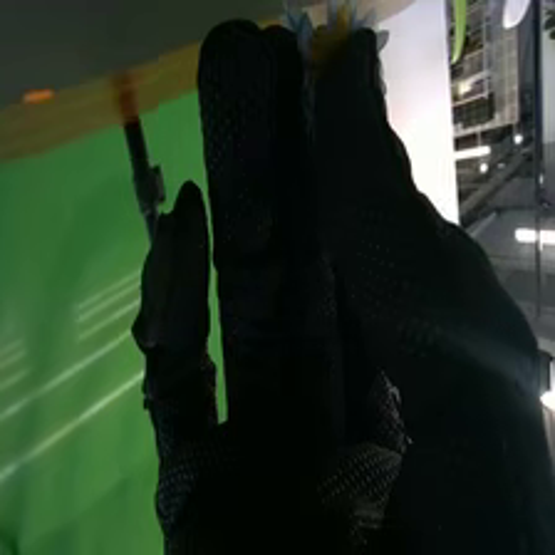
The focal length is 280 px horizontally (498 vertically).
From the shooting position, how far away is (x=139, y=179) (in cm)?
37.5

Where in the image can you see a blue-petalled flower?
(325, 43)
